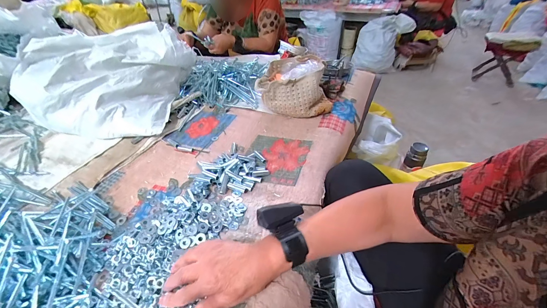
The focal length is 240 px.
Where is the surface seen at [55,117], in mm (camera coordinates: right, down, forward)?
(-592, -99, 660)

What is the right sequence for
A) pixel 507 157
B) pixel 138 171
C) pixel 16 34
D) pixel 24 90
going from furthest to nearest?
pixel 16 34
pixel 24 90
pixel 138 171
pixel 507 157

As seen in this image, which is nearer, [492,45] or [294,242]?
[294,242]

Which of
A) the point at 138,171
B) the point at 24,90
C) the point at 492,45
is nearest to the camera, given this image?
the point at 138,171

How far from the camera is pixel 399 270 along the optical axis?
0.473 meters

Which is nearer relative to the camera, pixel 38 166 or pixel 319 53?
pixel 38 166

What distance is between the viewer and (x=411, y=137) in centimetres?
162.2

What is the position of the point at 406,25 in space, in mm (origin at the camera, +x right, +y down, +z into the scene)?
(1298, -1252, 2374)

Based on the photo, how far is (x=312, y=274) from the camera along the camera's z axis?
405 millimetres

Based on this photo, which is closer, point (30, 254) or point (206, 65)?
point (30, 254)

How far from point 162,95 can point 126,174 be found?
0.288 metres

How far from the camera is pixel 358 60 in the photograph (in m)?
2.224

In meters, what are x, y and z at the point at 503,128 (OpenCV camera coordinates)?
(1.453, -0.161, 1.532)

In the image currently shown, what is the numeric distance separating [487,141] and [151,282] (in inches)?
73.82

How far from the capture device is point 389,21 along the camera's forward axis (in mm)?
2421

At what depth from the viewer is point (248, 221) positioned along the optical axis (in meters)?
0.451

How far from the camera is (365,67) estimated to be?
2.236m

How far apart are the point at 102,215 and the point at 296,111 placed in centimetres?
51.9

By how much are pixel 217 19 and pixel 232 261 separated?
131.1 cm

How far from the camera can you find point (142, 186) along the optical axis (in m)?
0.539

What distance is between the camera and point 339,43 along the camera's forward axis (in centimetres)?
251.3

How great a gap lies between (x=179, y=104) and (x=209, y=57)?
1.705ft

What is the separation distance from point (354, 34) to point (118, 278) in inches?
108.35
